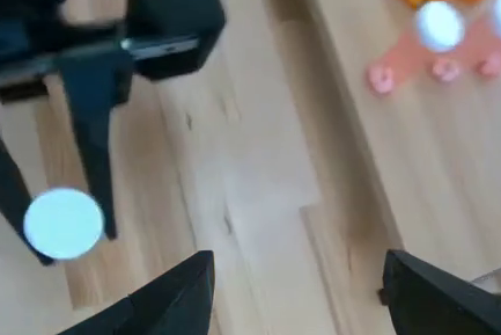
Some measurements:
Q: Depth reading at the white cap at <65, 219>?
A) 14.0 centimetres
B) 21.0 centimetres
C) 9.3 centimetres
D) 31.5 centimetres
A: A
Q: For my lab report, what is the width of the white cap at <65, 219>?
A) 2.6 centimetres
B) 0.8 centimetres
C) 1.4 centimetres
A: A
